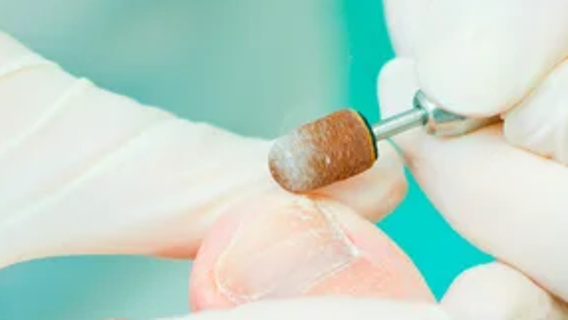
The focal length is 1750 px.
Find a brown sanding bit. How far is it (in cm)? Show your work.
Position in the image: (352, 144)
Endpoints: (271, 167), (481, 122)
Size in pixels = sqrt((481 - 271)**2 + (167 - 122)**2) = 215 px
True size ~ 2.5 cm
Depth = focal length * true size / size in pixels = 1750 * 2.5 / 215 = 20.3 cm
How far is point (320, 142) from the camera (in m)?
0.202
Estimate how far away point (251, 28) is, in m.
0.303
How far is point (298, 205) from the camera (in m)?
0.207
